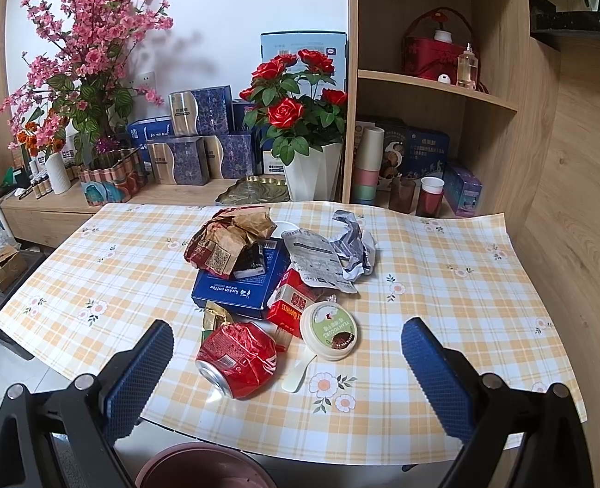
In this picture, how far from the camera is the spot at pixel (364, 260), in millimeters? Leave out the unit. 507
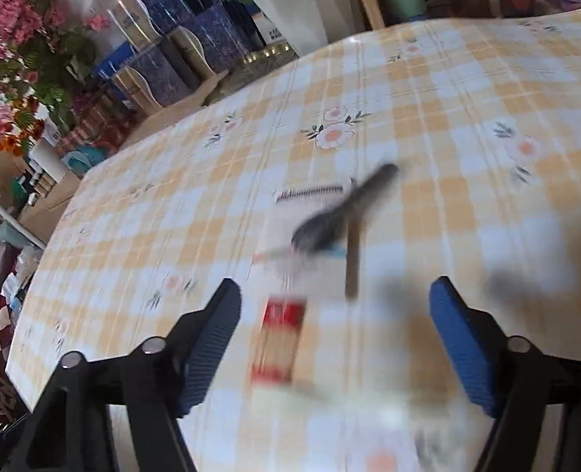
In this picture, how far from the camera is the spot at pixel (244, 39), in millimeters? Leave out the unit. 621
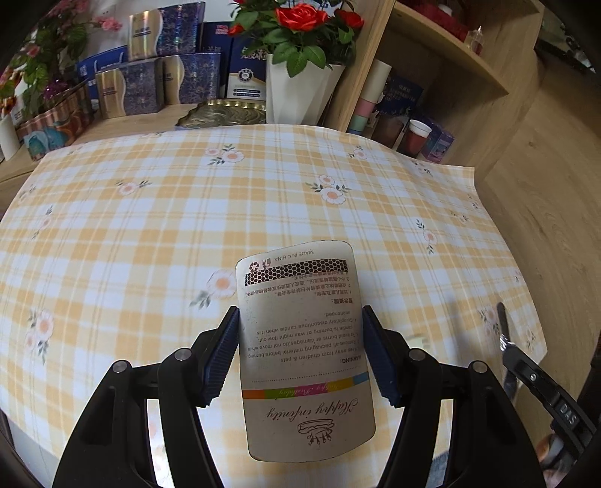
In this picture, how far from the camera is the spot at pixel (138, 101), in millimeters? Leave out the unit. 429
